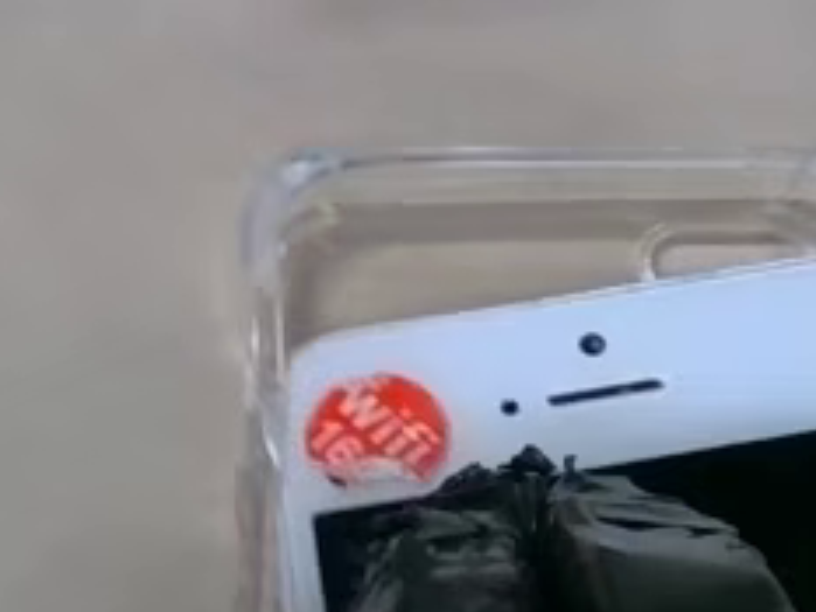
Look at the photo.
<question>I need the actual distance from the phone @ x=772, y=393 to the round red paper sticker @ x=376, y=428, not the on-screen one. (Unit: cm) Leave out the unit.</question>
<answer>3.4</answer>
<question>Along the viewing direction, how far away is the round red paper sticker (cm)? Leave out the unit.</question>
<answer>11.4</answer>
<question>Determine the physical width of the round red paper sticker. (Unit: cm) Leave out the unit.</question>
<answer>1.1</answer>
